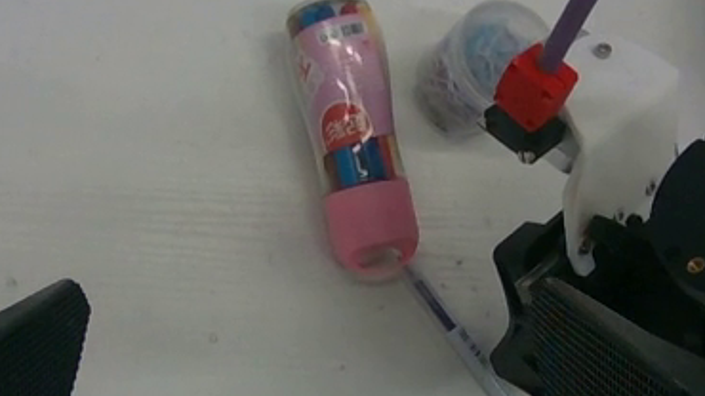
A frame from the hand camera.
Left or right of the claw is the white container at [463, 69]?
Right

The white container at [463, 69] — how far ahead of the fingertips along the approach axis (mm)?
210 millimetres

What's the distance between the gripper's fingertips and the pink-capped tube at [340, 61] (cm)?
22.3 centimetres

